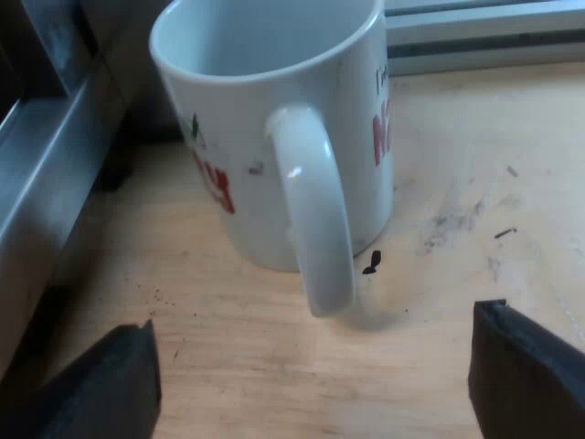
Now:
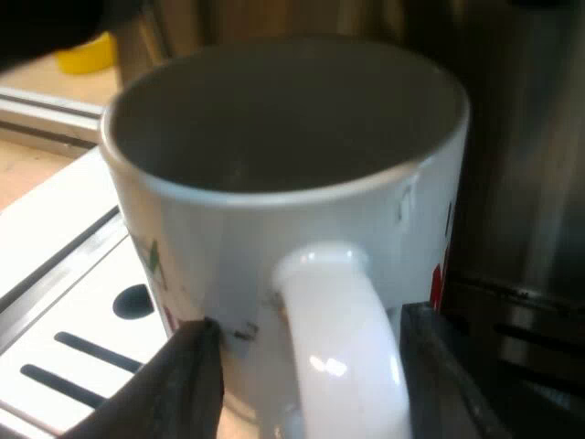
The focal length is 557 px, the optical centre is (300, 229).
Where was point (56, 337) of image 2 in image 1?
out of view
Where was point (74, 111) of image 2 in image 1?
out of view
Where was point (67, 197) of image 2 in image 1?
out of view
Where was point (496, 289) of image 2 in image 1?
out of view
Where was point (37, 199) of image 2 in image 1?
out of view
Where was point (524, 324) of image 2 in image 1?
out of view
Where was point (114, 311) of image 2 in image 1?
out of view
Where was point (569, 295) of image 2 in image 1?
out of view
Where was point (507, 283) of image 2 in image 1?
out of view
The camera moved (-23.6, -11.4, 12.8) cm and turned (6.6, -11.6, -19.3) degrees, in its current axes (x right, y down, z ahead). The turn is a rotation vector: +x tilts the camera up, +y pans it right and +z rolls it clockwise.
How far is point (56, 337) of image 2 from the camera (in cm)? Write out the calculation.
Match in image 1: out of view, so can't triangulate
Depth: about 20.7 cm
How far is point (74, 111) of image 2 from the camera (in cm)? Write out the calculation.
Match in image 1: out of view, so can't triangulate
Depth: about 42.4 cm
